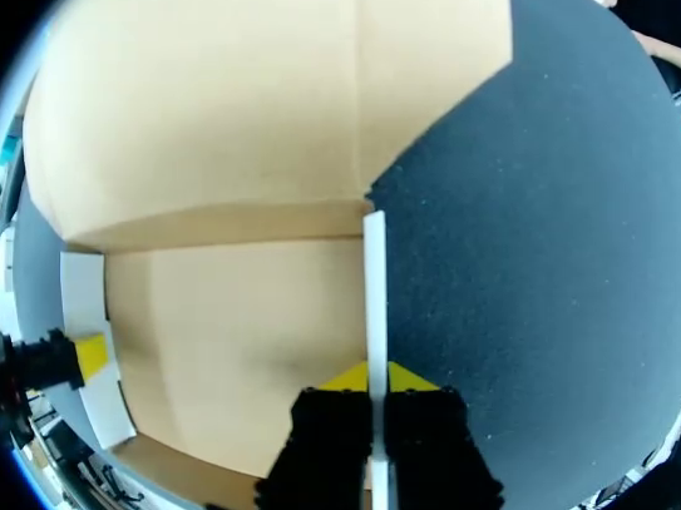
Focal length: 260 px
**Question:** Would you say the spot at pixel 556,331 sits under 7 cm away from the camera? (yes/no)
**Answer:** no

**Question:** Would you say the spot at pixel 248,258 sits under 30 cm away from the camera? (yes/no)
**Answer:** yes

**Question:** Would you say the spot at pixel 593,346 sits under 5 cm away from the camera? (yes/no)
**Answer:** no

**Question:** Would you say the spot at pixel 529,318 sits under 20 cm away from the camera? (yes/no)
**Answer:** yes

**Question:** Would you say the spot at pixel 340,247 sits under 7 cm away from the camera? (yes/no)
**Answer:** no

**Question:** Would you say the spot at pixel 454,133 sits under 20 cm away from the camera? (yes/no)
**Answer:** yes

